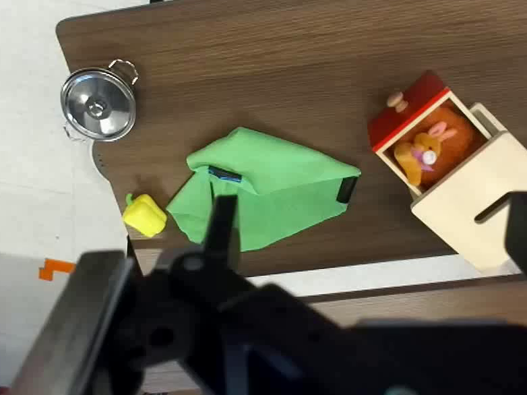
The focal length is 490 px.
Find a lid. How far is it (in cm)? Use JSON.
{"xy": [98, 101], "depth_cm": 62.3}
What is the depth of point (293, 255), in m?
0.786
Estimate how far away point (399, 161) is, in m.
0.618
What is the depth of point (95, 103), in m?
0.623
